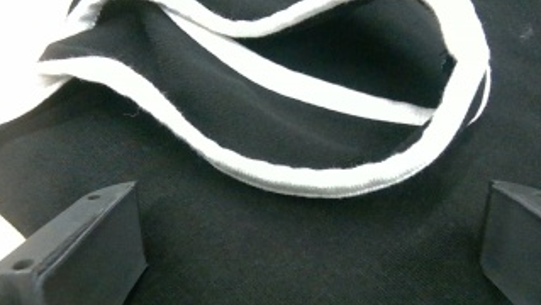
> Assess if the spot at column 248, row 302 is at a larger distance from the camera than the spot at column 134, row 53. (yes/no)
no
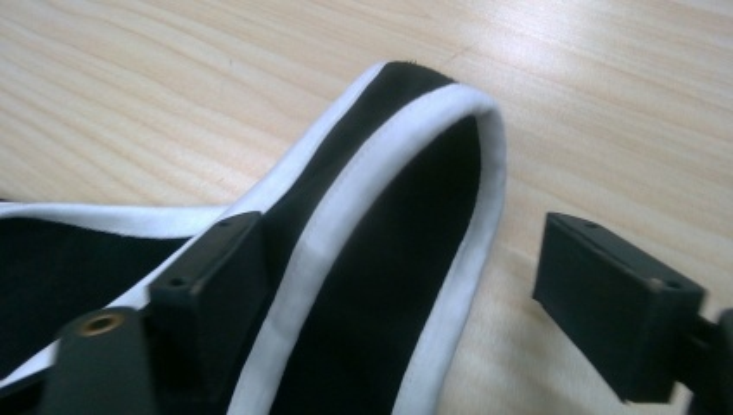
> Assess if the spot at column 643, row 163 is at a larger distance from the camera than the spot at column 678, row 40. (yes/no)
no
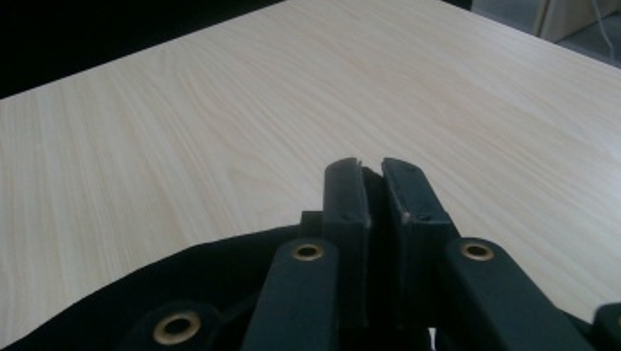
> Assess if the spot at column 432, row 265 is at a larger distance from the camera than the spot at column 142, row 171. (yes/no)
no
